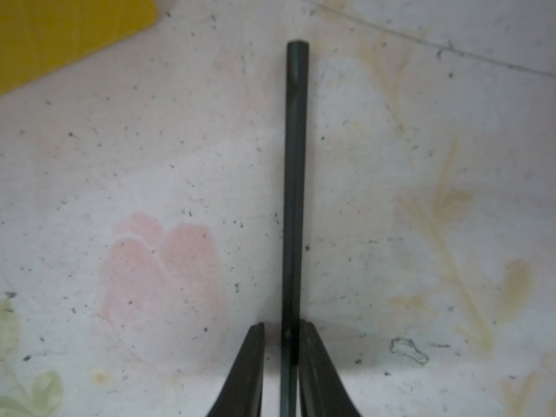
[INFO] the spot at (318, 280) camera depth: 93 mm
[INFO] estimated depth of the spot at (431, 328): 97 mm
[INFO] depth at the spot at (397, 76): 77 mm
[INFO] est. distance the spot at (117, 102) to the spot at (397, 76): 96 mm
[INFO] sensor-to-spot at (540, 272) distance: 90 mm
[INFO] the spot at (117, 102) or the spot at (222, 361) in front: the spot at (117, 102)
[INFO] depth to the spot at (526, 267): 90 mm
